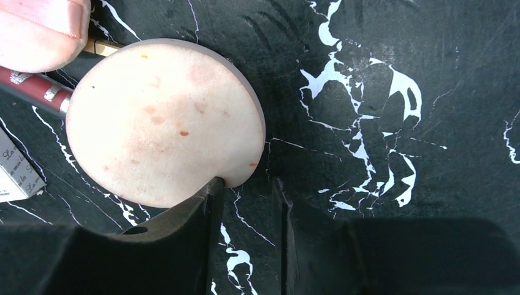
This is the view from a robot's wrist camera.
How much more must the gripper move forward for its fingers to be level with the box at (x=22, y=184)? 0.7 centimeters
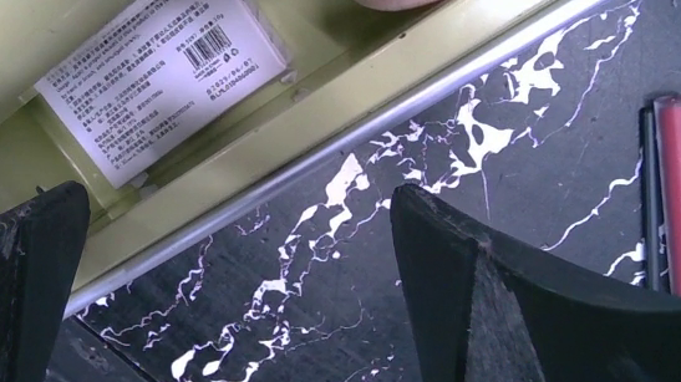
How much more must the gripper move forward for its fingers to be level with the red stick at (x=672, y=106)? 6.7 centimeters
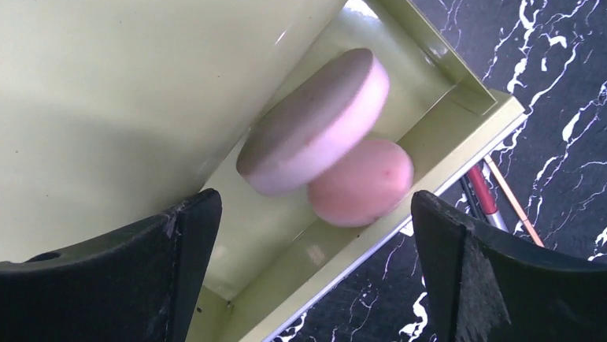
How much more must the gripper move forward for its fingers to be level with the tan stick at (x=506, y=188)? 9.6 centimeters
